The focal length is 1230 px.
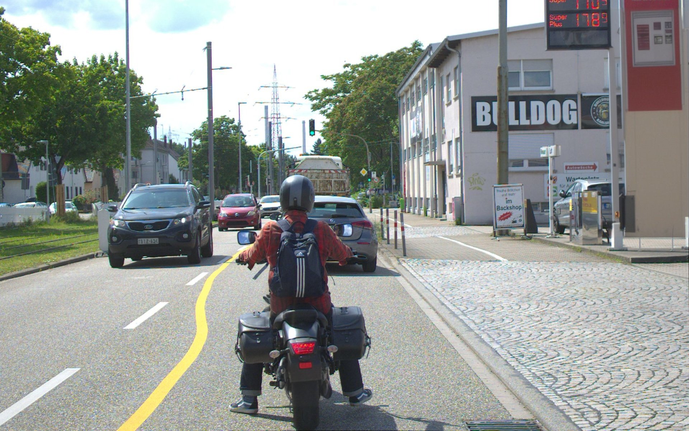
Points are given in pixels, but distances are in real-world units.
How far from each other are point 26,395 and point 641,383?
15.4 ft

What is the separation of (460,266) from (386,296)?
610 centimetres

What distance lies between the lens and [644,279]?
18962 mm

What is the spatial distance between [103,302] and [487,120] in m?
33.8

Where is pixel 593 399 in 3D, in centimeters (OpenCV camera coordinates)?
(182, 135, 891)

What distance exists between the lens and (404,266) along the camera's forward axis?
81.3 feet

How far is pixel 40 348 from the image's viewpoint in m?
12.3

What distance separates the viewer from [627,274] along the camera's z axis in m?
20.0

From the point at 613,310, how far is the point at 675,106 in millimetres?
11630

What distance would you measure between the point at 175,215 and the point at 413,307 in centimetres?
1037

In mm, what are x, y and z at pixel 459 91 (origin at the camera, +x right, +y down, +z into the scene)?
(5281, -5362, 55438)

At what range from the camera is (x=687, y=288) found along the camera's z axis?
17.1 m

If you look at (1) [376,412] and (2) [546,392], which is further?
(2) [546,392]

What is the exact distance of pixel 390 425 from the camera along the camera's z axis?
8198 millimetres

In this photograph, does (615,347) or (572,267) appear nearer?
(615,347)

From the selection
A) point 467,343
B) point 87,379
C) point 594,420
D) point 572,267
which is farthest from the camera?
point 572,267

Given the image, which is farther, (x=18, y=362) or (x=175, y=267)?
(x=175, y=267)

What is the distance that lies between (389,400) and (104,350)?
12.4 feet

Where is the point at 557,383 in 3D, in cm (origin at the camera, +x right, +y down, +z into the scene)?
(167, 133, 957)

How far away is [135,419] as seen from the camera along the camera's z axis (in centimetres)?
836

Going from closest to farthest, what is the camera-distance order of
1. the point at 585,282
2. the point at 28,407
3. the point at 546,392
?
the point at 28,407 < the point at 546,392 < the point at 585,282

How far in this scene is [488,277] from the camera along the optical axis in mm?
20824

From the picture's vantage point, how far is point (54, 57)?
197 feet
